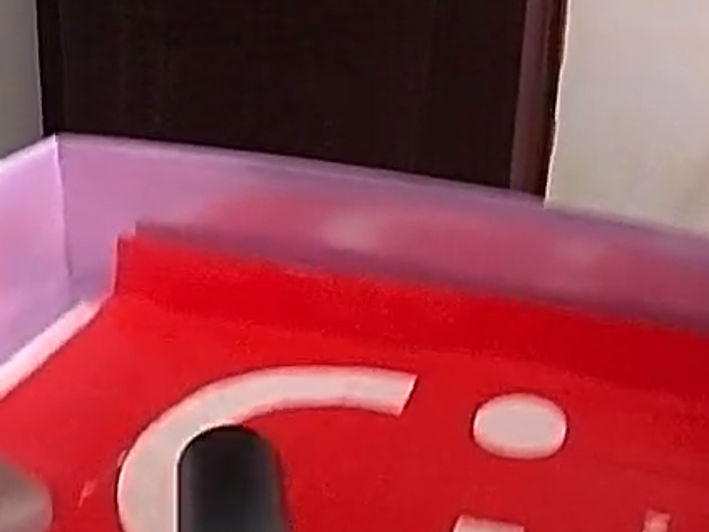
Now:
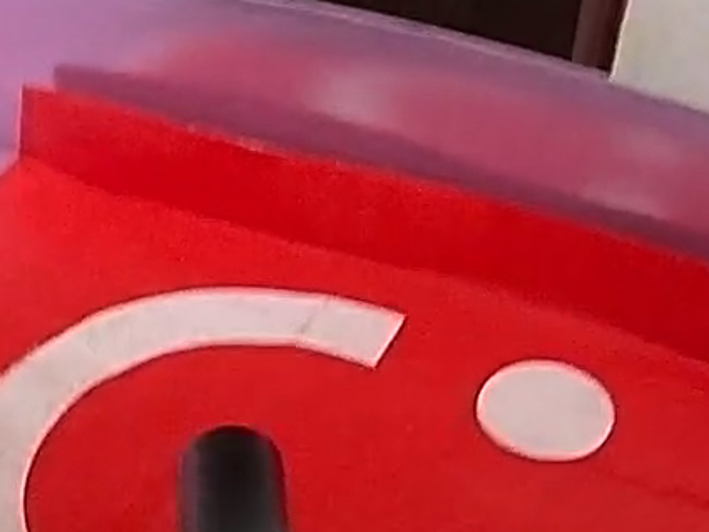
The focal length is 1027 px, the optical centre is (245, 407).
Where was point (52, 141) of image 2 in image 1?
[140, 278]
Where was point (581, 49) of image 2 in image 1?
[517, 178]
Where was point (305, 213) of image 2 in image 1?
[334, 317]
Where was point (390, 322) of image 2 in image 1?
[407, 381]
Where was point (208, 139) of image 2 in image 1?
[260, 269]
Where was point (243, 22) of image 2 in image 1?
[282, 183]
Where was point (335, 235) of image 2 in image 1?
[357, 331]
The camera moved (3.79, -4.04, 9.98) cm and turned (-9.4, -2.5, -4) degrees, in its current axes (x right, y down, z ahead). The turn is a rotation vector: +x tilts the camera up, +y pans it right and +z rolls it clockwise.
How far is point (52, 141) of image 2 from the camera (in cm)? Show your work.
Match in image 1: (140, 278)
Lens distortion: too large to triangulate
Depth ≈ 29.7 cm
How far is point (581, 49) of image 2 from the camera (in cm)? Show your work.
Match in image 1: (517, 178)
Lens distortion: too large to triangulate
Depth ≈ 83.5 cm
